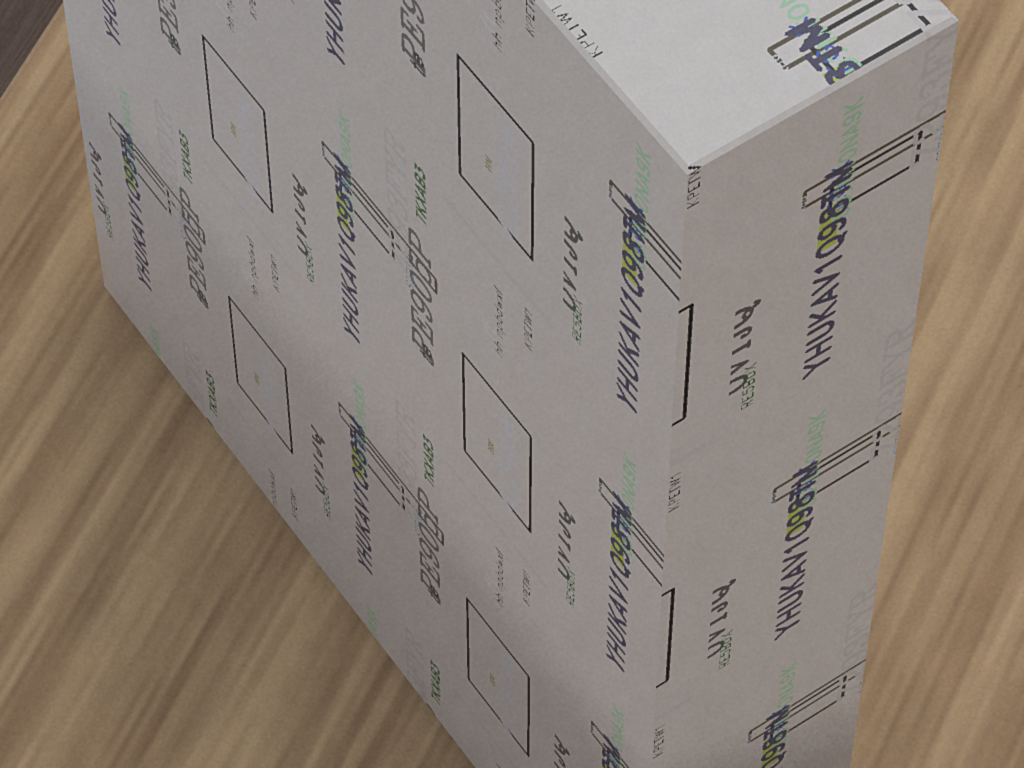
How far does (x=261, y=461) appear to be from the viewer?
890 millimetres

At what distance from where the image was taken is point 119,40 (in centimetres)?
82.4

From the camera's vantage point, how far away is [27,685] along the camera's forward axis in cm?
87.6

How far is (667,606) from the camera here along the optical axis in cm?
71.4

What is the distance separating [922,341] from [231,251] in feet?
0.575

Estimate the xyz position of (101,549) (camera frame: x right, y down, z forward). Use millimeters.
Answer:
(-88, 36, 894)

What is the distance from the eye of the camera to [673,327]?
2.107 ft

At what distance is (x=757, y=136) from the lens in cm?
61.2

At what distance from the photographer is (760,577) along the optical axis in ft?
2.391

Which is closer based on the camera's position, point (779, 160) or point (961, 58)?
point (779, 160)

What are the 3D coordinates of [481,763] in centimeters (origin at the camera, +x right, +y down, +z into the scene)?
(-0.6, 7.8, 85.9)

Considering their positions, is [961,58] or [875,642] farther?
[961,58]

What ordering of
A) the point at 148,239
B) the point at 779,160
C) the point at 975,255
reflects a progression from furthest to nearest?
1. the point at 975,255
2. the point at 148,239
3. the point at 779,160

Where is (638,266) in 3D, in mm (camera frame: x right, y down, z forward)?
(20, -18, 642)

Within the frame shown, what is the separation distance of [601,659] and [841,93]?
170 mm

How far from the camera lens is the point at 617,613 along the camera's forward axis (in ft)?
2.410

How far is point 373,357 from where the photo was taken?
0.783 metres

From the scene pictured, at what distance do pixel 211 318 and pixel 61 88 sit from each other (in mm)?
117

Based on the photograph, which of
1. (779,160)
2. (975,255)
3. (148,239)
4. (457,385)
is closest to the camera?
(779,160)

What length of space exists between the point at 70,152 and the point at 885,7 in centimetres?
36.4

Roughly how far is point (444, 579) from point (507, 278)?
132 mm

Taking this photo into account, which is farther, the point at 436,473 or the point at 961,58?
the point at 961,58

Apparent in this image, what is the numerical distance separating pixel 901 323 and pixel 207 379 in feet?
0.801
